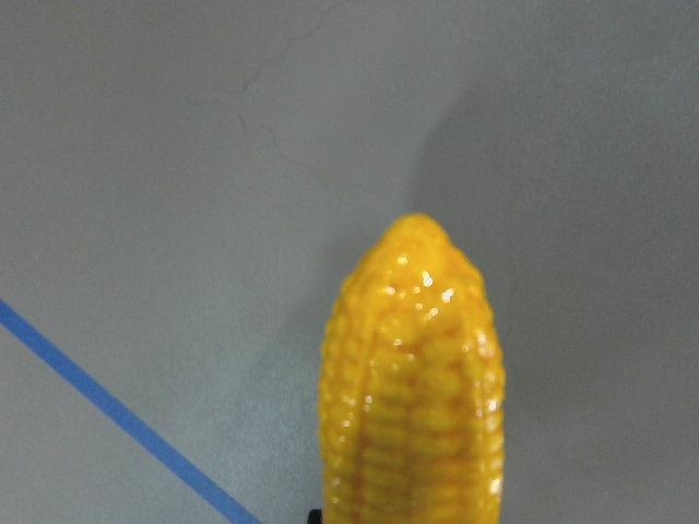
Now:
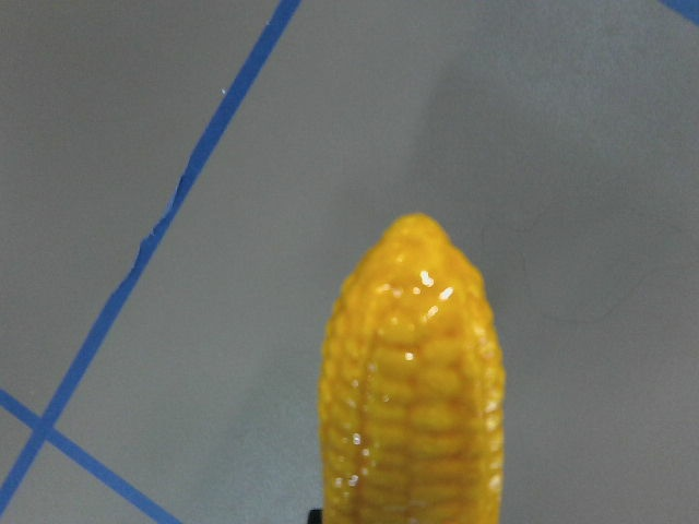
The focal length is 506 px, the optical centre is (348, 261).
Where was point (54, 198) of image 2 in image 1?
out of view
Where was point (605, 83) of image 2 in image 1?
out of view
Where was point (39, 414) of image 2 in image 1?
out of view
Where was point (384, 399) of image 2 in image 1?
moved
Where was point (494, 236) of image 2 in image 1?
out of view
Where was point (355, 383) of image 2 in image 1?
moved
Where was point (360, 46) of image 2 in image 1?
out of view
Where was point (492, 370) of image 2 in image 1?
moved
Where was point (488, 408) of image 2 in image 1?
moved
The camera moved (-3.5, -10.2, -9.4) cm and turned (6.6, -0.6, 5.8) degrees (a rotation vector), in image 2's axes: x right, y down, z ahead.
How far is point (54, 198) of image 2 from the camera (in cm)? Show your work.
Match in image 1: out of view, so can't triangulate
Depth ≈ 30.5 cm
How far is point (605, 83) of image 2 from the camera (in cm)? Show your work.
Match in image 1: out of view, so can't triangulate
Depth ≈ 25.3 cm
